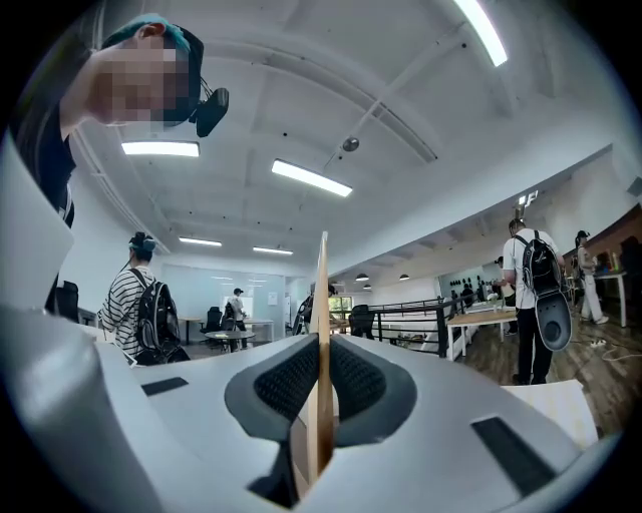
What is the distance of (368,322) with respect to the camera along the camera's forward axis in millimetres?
2652

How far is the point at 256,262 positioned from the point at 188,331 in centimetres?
341.8

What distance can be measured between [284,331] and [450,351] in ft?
17.281

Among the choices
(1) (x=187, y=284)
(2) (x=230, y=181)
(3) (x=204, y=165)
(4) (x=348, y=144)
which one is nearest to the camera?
(4) (x=348, y=144)

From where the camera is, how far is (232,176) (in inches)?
116.19

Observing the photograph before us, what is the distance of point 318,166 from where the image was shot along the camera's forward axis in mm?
2877

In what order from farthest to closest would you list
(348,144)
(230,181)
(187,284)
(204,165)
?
(187,284), (230,181), (204,165), (348,144)

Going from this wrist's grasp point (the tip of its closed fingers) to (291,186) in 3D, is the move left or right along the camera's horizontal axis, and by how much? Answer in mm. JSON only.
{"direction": "left", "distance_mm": 779}

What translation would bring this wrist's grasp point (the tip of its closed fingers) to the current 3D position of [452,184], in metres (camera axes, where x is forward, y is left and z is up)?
(1.870, -2.221, 1.363)

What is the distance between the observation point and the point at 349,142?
5.064 ft

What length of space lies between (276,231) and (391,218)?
402.4 cm

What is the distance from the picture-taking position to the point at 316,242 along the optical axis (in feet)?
20.809

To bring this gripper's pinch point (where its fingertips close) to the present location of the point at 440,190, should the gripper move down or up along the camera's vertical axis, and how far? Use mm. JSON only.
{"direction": "up", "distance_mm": 1313}

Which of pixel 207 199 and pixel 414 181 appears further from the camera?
pixel 207 199

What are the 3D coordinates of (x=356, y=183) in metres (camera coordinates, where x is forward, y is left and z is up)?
(3.293, -0.771, 1.812)

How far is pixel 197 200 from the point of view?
3437 millimetres

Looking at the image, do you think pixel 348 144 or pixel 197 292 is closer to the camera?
pixel 348 144

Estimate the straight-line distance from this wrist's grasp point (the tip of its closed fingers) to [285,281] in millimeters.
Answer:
6204

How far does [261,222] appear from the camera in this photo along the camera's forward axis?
15.906ft

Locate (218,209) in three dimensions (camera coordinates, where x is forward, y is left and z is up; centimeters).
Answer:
(395.7, 320.9, 156.0)

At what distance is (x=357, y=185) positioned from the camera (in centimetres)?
335.6

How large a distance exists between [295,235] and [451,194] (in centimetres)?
500.1

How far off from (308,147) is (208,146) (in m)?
1.984

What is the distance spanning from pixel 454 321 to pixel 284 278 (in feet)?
18.284

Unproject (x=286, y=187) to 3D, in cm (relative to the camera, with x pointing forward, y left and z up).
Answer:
(345.9, 91.5, 179.9)

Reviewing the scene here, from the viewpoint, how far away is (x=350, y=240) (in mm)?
4351

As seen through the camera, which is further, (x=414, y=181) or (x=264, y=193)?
(x=264, y=193)
